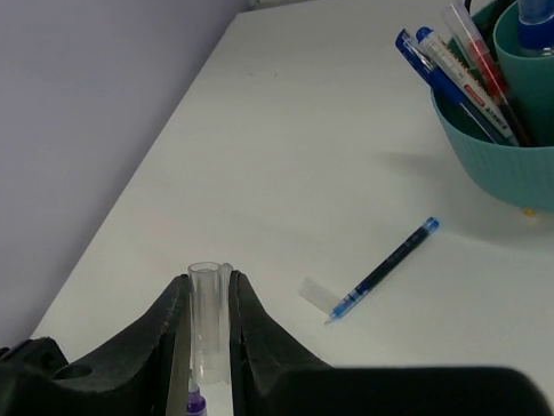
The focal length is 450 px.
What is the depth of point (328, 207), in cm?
43.6
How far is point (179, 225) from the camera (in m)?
0.56
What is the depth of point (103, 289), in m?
0.60
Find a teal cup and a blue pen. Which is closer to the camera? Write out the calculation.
Teal cup: at (546, 178), depth ≈ 26.5 cm
Blue pen: at (345, 305), depth ≈ 36.8 cm
Comparison: 26.5 < 36.8
Closer: teal cup
